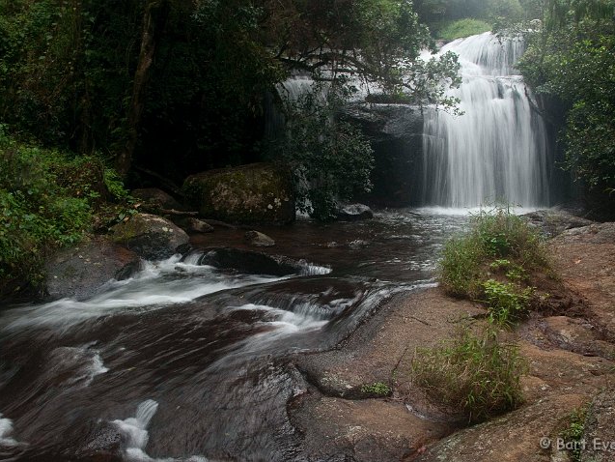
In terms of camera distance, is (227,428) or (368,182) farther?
(368,182)

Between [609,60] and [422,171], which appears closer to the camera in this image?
[609,60]

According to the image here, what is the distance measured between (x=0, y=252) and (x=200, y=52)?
20.7 ft

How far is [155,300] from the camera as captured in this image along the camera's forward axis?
741 centimetres

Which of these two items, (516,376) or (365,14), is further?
(365,14)

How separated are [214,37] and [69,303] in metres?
6.19

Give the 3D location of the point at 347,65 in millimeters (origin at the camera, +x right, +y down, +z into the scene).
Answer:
(876, -3666, 12678)

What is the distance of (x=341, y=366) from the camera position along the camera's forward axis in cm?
478

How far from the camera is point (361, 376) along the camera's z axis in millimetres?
4616

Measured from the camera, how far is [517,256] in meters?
6.71

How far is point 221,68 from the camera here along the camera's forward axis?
37.7 ft

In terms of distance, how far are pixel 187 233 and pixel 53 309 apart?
3.64 metres

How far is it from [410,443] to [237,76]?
351 inches

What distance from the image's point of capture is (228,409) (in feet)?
14.4

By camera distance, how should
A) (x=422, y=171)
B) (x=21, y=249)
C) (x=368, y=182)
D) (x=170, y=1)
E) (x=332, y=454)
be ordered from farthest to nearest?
(x=422, y=171)
(x=368, y=182)
(x=170, y=1)
(x=21, y=249)
(x=332, y=454)

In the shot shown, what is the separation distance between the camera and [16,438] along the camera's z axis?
14.6 feet

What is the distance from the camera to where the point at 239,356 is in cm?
529

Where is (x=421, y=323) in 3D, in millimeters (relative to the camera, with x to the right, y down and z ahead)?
(1103, 893, 5555)

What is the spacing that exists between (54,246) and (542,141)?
14.5 metres

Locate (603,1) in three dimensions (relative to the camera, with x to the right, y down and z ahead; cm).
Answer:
(521, -403, 1014)

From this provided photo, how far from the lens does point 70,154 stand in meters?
11.4

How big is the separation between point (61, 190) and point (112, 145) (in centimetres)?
234

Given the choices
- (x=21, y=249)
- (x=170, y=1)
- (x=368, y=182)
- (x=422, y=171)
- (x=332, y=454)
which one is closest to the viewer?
(x=332, y=454)
